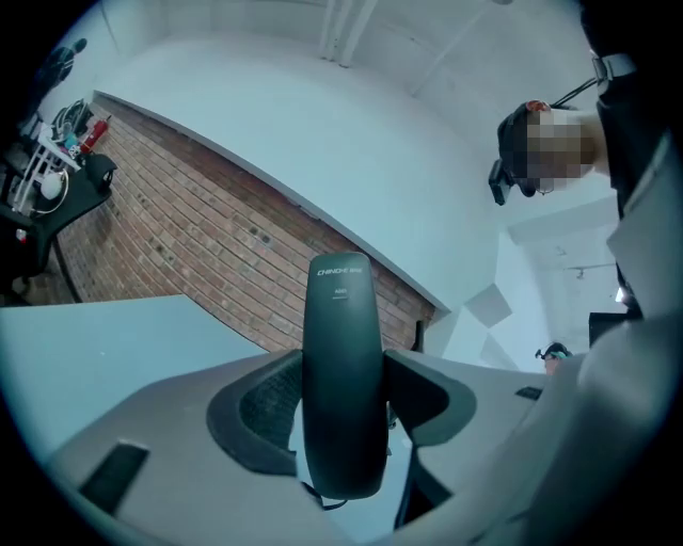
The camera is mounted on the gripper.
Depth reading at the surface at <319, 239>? 79.4 centimetres
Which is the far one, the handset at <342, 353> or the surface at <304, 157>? the surface at <304, 157>
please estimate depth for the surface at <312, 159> 67.1 centimetres
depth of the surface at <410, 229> 79.3 centimetres
